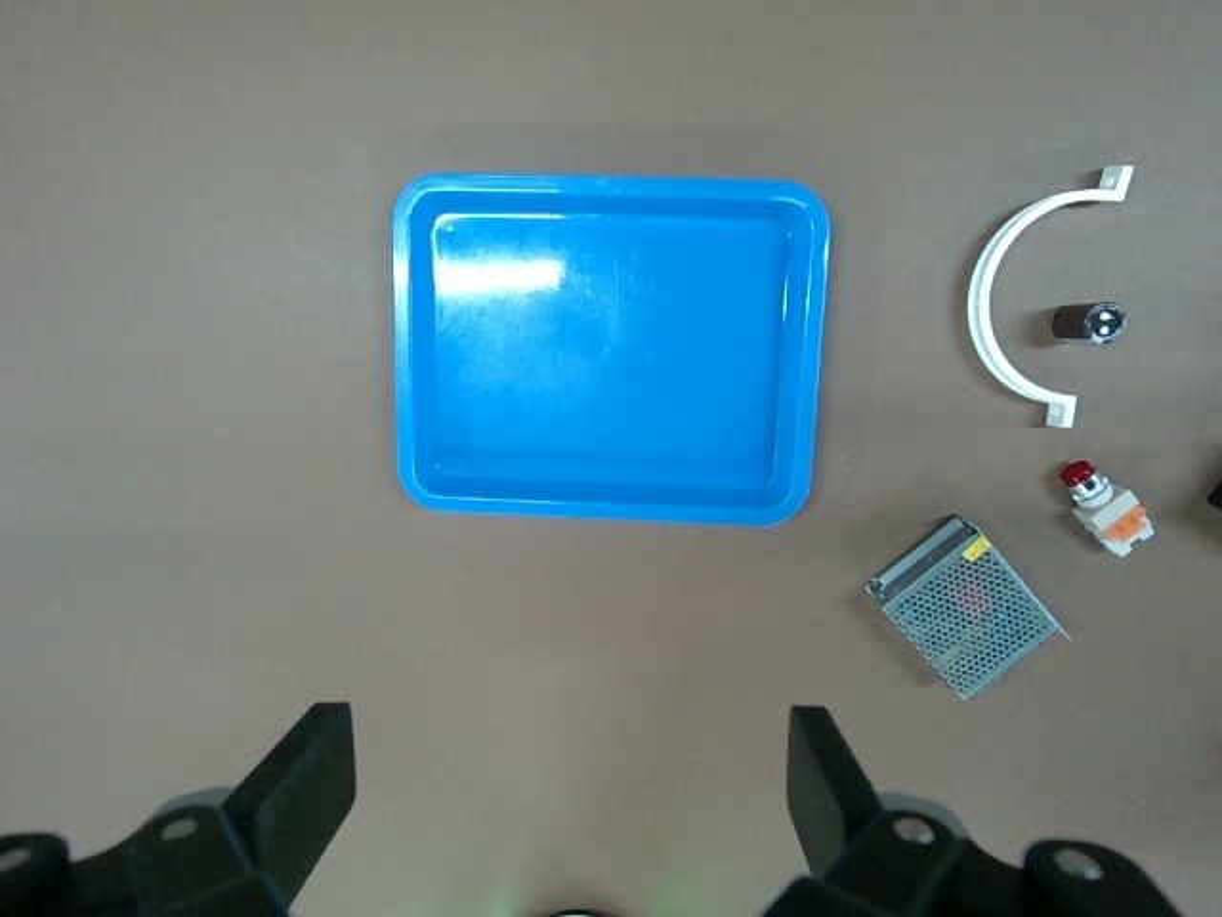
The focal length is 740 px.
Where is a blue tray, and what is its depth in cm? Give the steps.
Location: (608, 339)
Opposite edges: (396, 338), (820, 355)
Size in the image = sqrt((820 - 396)**2 + (355 - 338)**2) = 424 px
Actual size ~ 33.2 cm
Distance from the camera = focal length * actual size / size in the image = 740 * 33.2 / 424 = 57.9 cm
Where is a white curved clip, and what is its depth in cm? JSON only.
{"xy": [1114, 182], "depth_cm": 54.8}
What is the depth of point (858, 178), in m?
0.573
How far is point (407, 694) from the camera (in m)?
0.674
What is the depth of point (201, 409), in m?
0.631
